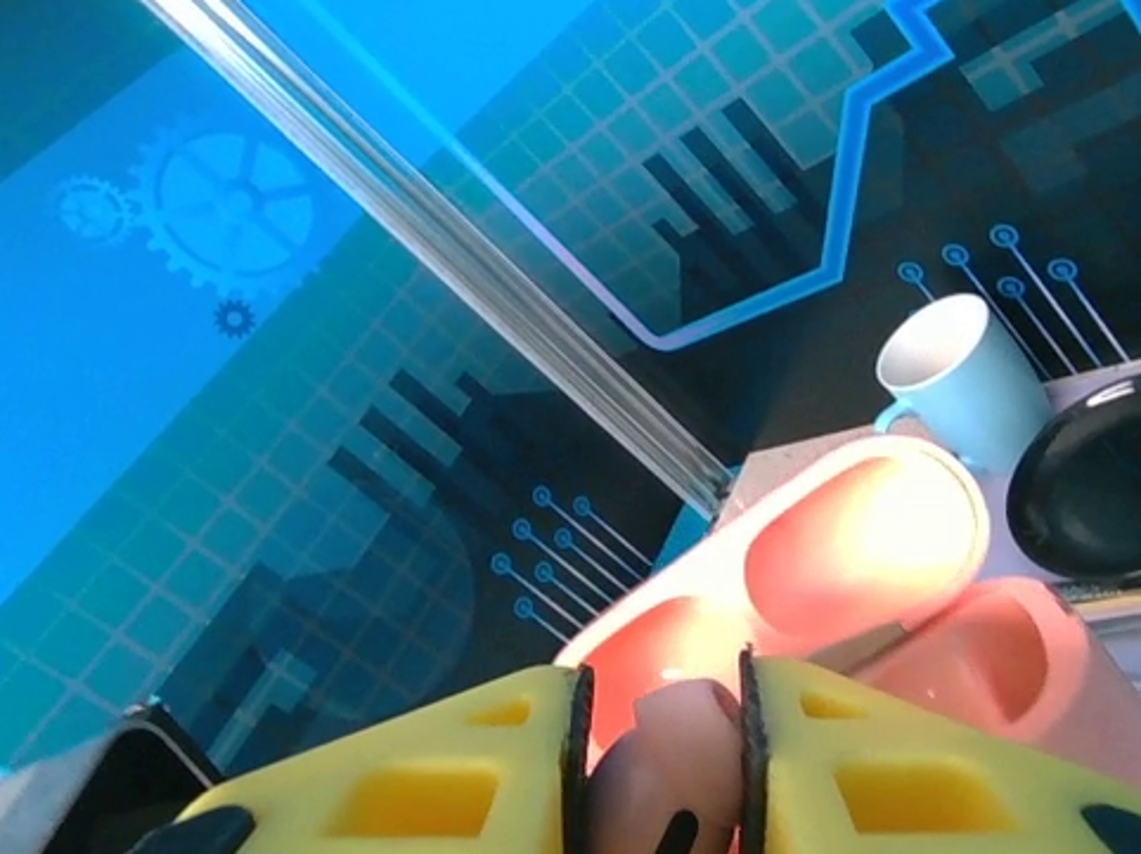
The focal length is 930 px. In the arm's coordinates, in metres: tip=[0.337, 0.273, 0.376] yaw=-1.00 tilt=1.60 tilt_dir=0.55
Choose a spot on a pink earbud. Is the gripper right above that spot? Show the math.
Pink earbud: at (661, 831)
Where the gripper would land: (661, 710)
Gap right in the image ~ -0.001 m
Gap up in the image ~ -0.014 m
Image right, in the arm's axes = (cos(yaw), sin(yaw)) = (cos(-1.00), sin(-1.00)) = (0.540, -0.841)
Image up, in the arm's axes = (-sin(yaw), cos(yaw)) = (0.841, 0.540)
Move = gap right * image right + gap up * image up = -0.001 * (0.540, -0.841) + (-0.014) * (0.841, 0.540) = (-0.012, -0.007) m
New position = tip + move = (0.337, 0.273) + (-0.012, -0.007) = (0.325, 0.266) m
Distance to move = sqrt((-0.012)**2 + (-0.007)**2) = 0.014 m
Lined up (within 0.02 m)? 0.014 < 0.02, so yes
